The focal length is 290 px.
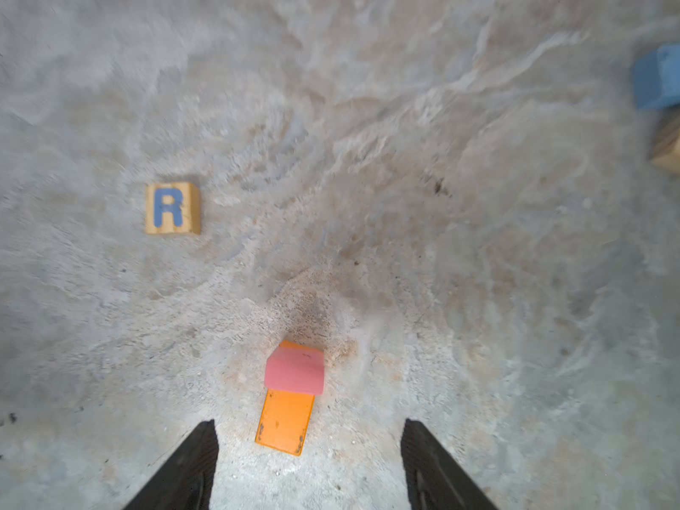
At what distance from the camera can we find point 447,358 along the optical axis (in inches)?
7.41

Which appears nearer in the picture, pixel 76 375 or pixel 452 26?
pixel 76 375

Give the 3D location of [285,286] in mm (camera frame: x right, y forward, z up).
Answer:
(-37, 186, -20)

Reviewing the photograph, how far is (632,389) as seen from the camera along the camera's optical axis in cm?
19.4

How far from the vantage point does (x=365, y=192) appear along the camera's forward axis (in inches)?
7.72

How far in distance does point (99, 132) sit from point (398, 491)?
30.3cm

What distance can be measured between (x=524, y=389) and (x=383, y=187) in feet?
0.49

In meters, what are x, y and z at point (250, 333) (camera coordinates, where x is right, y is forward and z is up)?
(-0.060, 0.181, -0.049)

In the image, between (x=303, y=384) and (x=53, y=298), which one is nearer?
(x=303, y=384)

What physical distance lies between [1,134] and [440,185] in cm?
31.0

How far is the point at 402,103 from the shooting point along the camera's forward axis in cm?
20.4

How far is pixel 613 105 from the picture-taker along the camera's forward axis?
0.696 ft

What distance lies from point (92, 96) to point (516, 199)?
297mm

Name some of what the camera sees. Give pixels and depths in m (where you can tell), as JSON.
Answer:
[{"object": "orange block", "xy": [285, 422], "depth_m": 0.163}, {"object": "pink block", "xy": [295, 369]}]

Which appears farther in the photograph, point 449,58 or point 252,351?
point 449,58

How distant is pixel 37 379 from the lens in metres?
0.17

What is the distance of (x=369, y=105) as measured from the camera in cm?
20.3

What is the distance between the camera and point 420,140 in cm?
20.2
